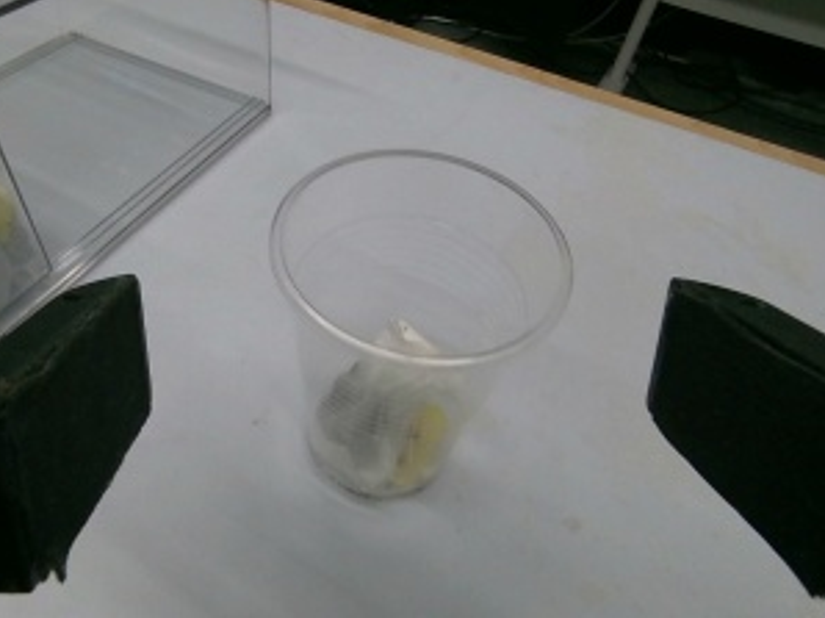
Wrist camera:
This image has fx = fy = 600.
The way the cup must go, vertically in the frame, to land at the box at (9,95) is up.
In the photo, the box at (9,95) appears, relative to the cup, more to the left.
